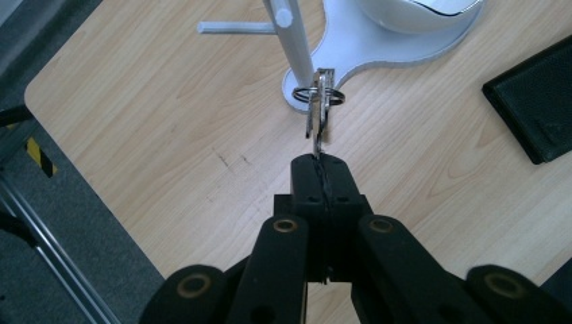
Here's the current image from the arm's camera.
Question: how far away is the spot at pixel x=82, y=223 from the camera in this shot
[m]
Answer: That's 1.075 m.

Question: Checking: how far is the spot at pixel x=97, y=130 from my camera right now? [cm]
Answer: Roughly 37.9 cm from the viewpoint.

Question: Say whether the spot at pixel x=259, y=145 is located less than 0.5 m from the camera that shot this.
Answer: yes

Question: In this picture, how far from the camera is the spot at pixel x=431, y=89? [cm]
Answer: That's 31.1 cm.

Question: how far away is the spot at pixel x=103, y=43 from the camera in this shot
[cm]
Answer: Somewhere near 38.9 cm.

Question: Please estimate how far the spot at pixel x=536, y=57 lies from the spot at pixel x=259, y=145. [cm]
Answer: Straight line: 29.0 cm.

